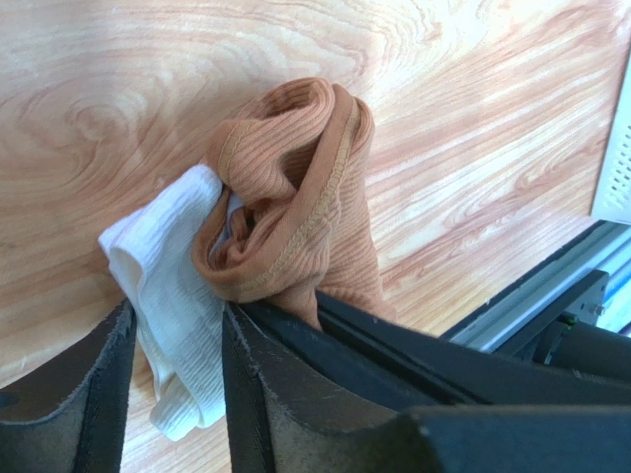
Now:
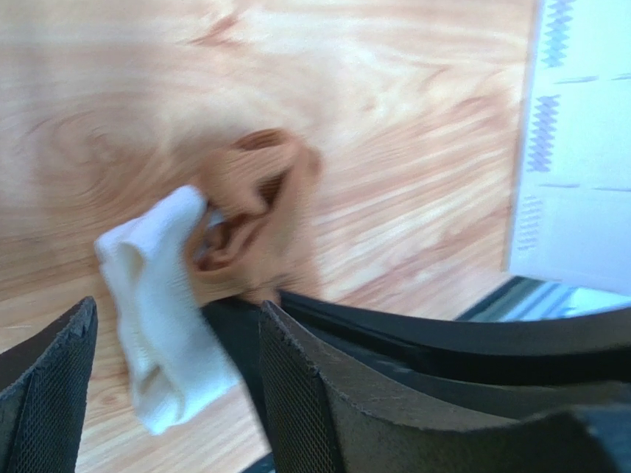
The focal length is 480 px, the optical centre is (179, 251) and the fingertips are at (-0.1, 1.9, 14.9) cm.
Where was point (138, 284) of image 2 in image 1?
[140, 289]
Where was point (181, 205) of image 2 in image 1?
[188, 193]
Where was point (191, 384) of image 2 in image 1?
[206, 394]
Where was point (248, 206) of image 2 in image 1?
[270, 190]
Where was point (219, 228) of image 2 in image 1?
[240, 213]
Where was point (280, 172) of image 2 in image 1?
[311, 141]
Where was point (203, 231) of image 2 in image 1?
[222, 218]
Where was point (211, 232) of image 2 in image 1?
[232, 218]
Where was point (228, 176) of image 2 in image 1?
[243, 155]
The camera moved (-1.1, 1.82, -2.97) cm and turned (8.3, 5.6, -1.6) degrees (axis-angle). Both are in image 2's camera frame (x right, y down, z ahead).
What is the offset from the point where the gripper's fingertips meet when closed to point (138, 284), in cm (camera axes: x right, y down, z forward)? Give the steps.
In image 1: (140, 289)
Lens distortion: small
With the camera's turn undone = (140, 289) rotated by (-8.3, -5.6, 1.6) degrees = (89, 359)
Parallax in y = 359 − 284 = 75 px
Pixels from centre = 359 − 251 = 108 px
Depth = (focal length × move down − pixels from centre × move ahead) ÷ parallax = (480 × 1.82 − 108 × (-2.97)) ÷ 75 = (873.6 − (-320.76)) ÷ 75 = 1194.36 ÷ 75 = 15.9 cm
Right of the camera = (x − centre x) × depth ÷ focal length = (138 − 179) × 15.9 ÷ 480 = -1.4 cm
Down from the camera = (y − centre y) × depth ÷ focal length = (284 − 251) × 15.9 ÷ 480 = 1.1 cm
Offset = (right, down, depth) − fingertips = (-1.4, 1.1, 15.9) − (-0.1, 1.9, 14.9) = (-1.3, -0.8, 1.0) cm
Between the fingers? maybe
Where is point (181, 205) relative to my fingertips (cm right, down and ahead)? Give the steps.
In image 1: (188, 193)
Lens distortion: small
With the camera's turn undone = (188, 193) rotated by (-8.3, -5.6, 1.6) degrees = (142, 262)
Parallax in y = 262 − 205 = 57 px
Pixels from centre = 262 − 251 = 11 px
Depth = (focal length × move down − pixels from centre × move ahead) ÷ parallax = (480 × 1.82 − 11 × (-2.97)) ÷ 57 = (873.6 − (-32.67)) ÷ 57 = 906.27 ÷ 57 = 15.9 cm
Right of the camera = (x − centre x) × depth ÷ focal length = (181 − 179) × 15.9 ÷ 480 = 0.1 cm
Down from the camera = (y − centre y) × depth ÷ focal length = (205 − 251) × 15.9 ÷ 480 = -1.5 cm
Offset = (right, down, depth) − fingertips = (0.1, -1.5, 15.9) − (-0.1, 1.9, 14.9) = (0.2, -3.4, 1.0) cm
Between the fingers? no
